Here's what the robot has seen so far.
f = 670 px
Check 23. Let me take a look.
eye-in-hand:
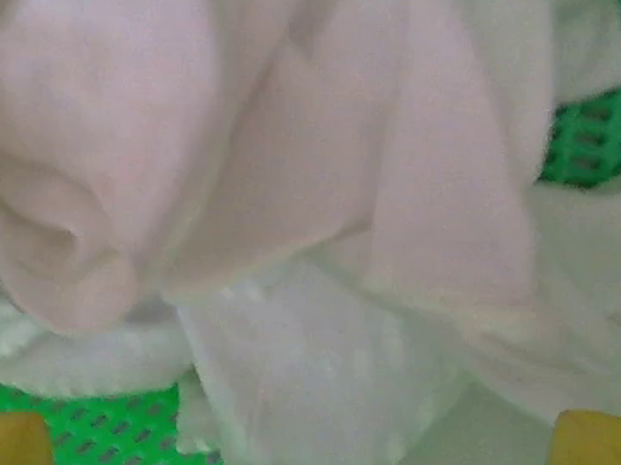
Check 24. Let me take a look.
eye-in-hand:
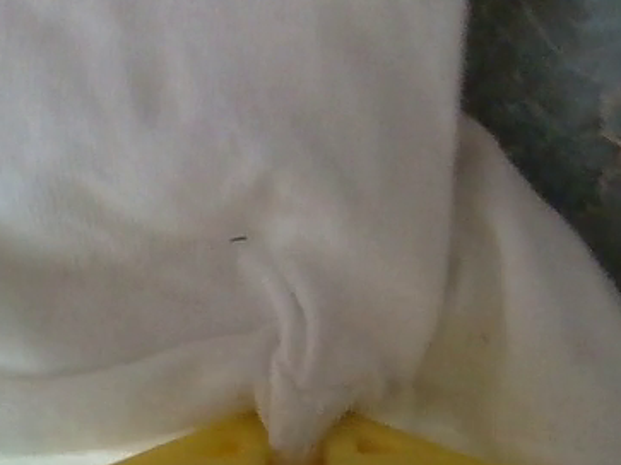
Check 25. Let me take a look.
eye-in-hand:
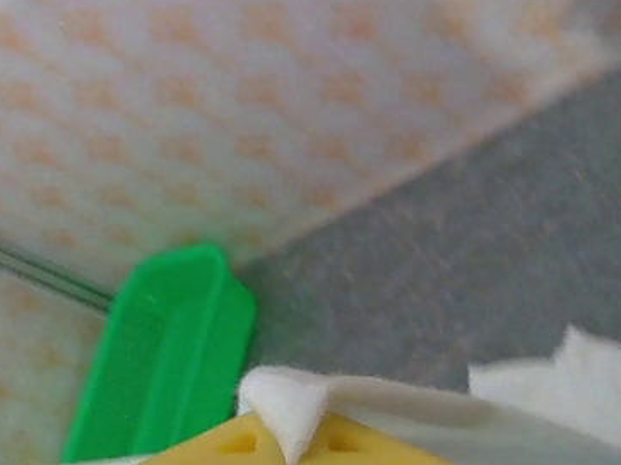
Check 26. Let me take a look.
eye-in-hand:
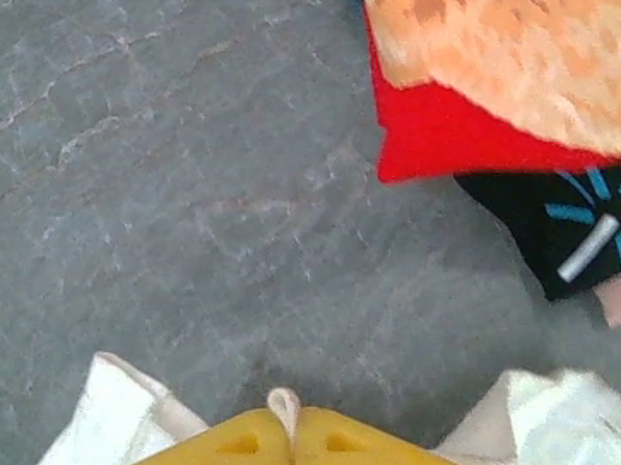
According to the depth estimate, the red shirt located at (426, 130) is 18 cm from the camera.
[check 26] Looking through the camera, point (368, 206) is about 28 cm away.
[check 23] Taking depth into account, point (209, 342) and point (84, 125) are 6 cm apart.
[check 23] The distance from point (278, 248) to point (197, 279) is 2 cm.
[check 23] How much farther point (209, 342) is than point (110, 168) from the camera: 3 cm.
